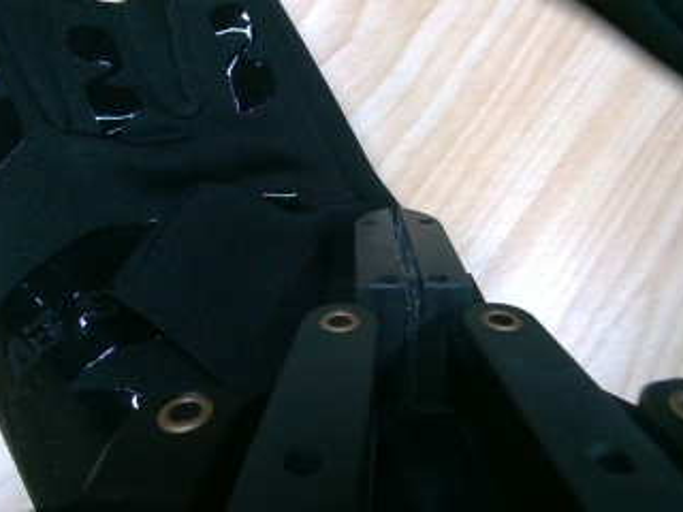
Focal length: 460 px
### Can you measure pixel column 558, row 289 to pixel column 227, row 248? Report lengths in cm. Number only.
8.2

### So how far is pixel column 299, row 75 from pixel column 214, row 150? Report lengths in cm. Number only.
3.0

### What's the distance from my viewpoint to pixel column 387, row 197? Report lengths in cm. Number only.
11.2

